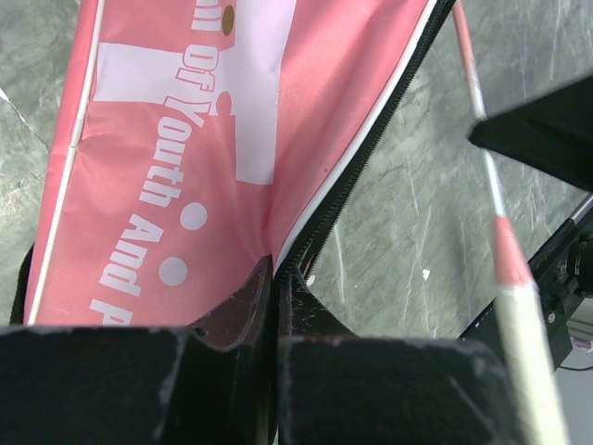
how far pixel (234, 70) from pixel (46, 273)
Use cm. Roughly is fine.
13cm
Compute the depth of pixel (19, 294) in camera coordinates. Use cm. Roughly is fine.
17cm
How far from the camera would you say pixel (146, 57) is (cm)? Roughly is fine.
18cm
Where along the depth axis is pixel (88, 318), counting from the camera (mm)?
173mm
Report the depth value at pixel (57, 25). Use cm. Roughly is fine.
18cm
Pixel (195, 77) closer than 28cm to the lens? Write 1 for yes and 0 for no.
1
